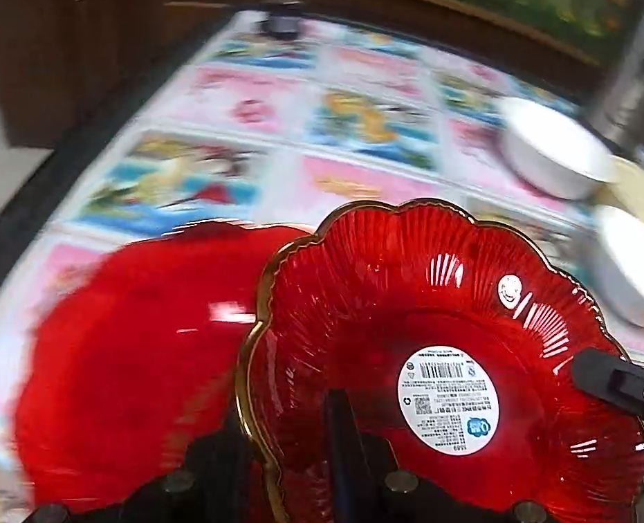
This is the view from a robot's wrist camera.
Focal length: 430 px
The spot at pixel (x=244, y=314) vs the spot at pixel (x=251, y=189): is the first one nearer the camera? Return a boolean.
true
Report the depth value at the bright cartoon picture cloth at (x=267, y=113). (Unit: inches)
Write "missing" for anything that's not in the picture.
15.2 inches or so.
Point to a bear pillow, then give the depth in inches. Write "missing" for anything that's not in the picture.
missing
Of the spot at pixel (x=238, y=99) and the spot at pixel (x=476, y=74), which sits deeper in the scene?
That would be the spot at pixel (x=476, y=74).
